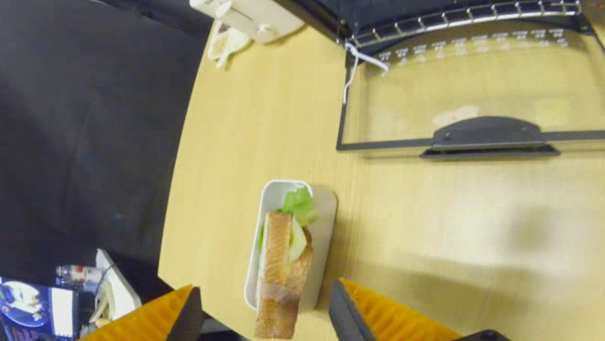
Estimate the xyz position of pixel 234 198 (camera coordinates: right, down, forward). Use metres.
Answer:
(-0.099, 0.047, 0.422)

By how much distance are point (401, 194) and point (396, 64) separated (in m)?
0.161

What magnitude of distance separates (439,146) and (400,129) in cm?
5.7

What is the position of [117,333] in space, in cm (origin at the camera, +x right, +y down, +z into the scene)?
(-6.2, 6.7, 7.1)

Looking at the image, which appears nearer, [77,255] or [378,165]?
[378,165]

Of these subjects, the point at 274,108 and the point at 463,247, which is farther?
the point at 274,108

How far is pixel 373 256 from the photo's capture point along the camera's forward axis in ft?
0.871

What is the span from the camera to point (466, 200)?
0.735ft

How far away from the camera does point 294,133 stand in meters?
0.373

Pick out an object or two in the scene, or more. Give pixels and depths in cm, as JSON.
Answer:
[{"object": "wooden table", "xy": [494, 240], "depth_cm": 19.8}]

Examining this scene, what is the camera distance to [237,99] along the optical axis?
480mm

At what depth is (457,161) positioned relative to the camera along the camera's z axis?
0.238 metres

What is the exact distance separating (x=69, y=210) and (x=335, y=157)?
40.59 inches

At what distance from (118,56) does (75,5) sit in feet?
0.882

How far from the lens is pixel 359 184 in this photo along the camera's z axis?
0.297 m

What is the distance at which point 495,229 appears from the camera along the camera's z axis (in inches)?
7.86

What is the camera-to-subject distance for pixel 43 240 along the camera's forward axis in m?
0.766

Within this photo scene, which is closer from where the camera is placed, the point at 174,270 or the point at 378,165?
the point at 378,165
